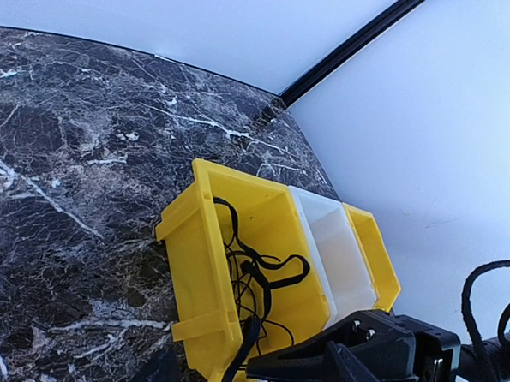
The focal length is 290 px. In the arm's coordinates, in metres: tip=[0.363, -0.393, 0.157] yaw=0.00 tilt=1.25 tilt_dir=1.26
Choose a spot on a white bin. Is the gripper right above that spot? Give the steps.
White bin: at (340, 265)
Where the gripper would land: (115, 378)
Gap right in the picture ≈ 0.235 m
Gap up in the picture ≈ 0.157 m
Picture right, in the arm's axes = (cos(yaw), sin(yaw)) = (cos(0.00), sin(0.00)) = (1.000, 0.000)
Picture up, in the arm's axes = (-sin(yaw), cos(yaw)) = (0.000, 1.000)
Move = gap right · picture right + gap up · picture up = 0.235 · (1.000, 0.000) + 0.157 · (0.000, 1.000) = (0.235, 0.157) m
Target = tip + move = (0.363, -0.393) + (0.235, 0.157) = (0.598, -0.236) m
Length of the move = √(0.235² + 0.157²) = 0.283 m
Lined up (within 0.02 m)? 0.283 ≥ 0.02, so no
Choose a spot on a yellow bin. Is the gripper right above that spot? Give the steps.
Yellow bin: at (194, 227)
Where the gripper would land: (115, 378)
Gap right in the picture ≈ 0.018 m
Gap up in the picture ≈ 0.112 m
Picture right, in the arm's axes = (cos(yaw), sin(yaw)) = (cos(0.00), sin(0.00)) = (1.000, 0.000)
Picture up, in the arm's axes = (-sin(yaw), cos(yaw)) = (0.000, 1.000)
Move = gap right · picture right + gap up · picture up = 0.018 · (1.000, 0.000) + 0.112 · (0.000, 1.000) = (0.018, 0.112) m
Target = tip + move = (0.363, -0.393) + (0.018, 0.112) = (0.381, -0.281) m
Length of the move = √(0.018² + 0.112²) = 0.113 m
Lined up (within 0.02 m)? 0.113 ≥ 0.02, so no
